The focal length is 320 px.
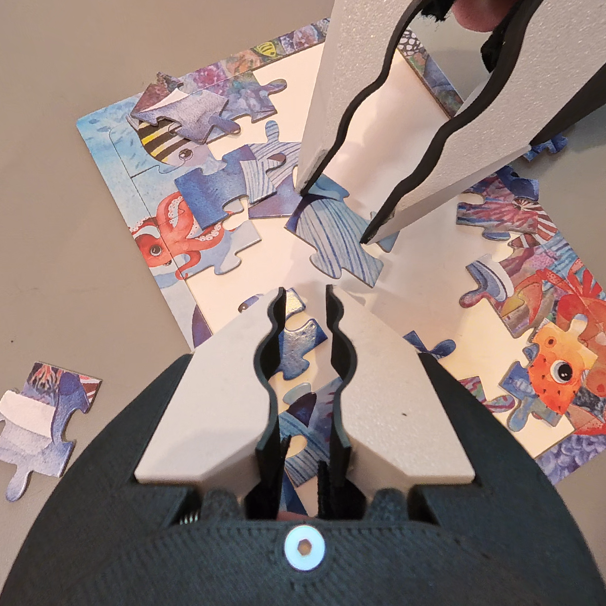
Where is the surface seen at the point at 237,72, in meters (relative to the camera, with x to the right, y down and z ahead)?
(-0.040, -0.141, 0.211)

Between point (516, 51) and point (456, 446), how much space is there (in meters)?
0.109

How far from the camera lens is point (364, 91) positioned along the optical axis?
109mm

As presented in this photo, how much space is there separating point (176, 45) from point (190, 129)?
0.062m

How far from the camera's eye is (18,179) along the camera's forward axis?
186 millimetres

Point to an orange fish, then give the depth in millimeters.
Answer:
(572, 360), 170 millimeters

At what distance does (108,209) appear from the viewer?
0.184 metres

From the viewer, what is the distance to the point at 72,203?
184mm

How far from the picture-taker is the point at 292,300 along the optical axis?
0.175m

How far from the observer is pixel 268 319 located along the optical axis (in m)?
0.110

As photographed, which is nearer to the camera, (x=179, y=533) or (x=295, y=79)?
(x=179, y=533)

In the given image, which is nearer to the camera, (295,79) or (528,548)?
(528,548)

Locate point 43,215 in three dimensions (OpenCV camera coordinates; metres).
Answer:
(-0.141, -0.046, 0.182)

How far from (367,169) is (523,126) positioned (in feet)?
0.331

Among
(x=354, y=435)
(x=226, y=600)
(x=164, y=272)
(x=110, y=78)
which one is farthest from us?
(x=110, y=78)

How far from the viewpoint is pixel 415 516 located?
0.194 feet

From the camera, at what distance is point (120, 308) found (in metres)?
0.170

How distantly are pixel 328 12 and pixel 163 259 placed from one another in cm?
19.6

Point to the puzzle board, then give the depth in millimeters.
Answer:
(426, 271), 182 millimeters
